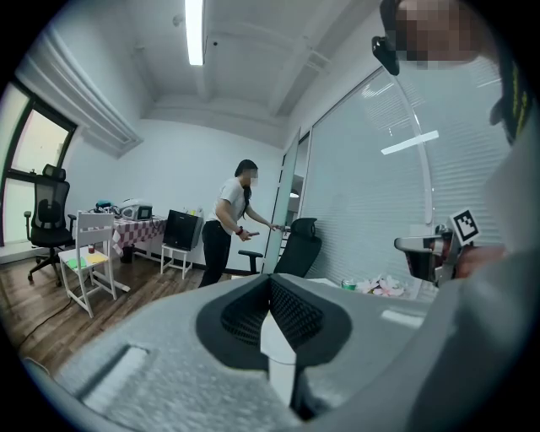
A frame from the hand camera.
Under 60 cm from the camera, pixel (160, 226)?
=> No
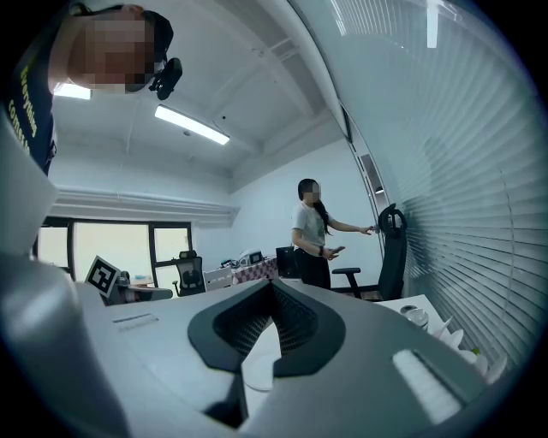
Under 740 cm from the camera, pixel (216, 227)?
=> Yes
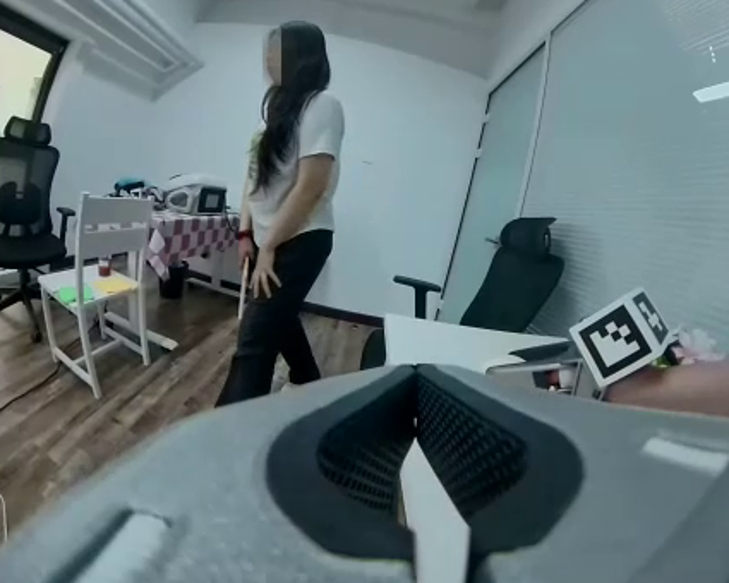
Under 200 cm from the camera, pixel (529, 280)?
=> Yes
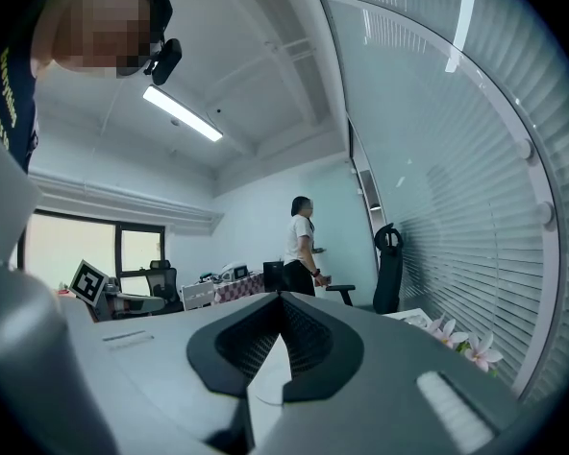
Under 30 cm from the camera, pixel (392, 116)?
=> No
